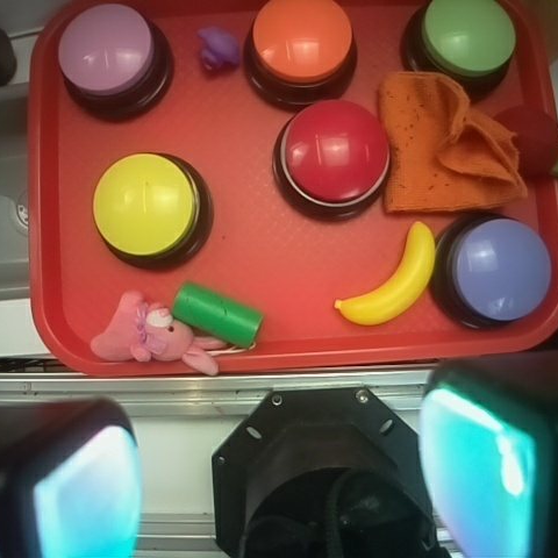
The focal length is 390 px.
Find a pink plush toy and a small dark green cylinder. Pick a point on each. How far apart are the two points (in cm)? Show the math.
Pink plush toy: pixel (143, 333), depth ≈ 25.8 cm
Small dark green cylinder: pixel (217, 312), depth ≈ 25.5 cm
Difference in the image plane ≈ 5.3 cm
Depth difference = 25.8 − 25.5 = 0.3 cm
Straight-line distance = √(difference in the image plane² + depth difference²) = √(5.3² + 0.3²) = 5.3 cm
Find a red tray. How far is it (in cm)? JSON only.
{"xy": [283, 273], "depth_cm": 28.3}
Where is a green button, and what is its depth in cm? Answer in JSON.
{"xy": [467, 35], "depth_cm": 26.2}
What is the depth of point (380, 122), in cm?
28.0
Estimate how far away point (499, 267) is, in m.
0.252
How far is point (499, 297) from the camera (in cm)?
25.3
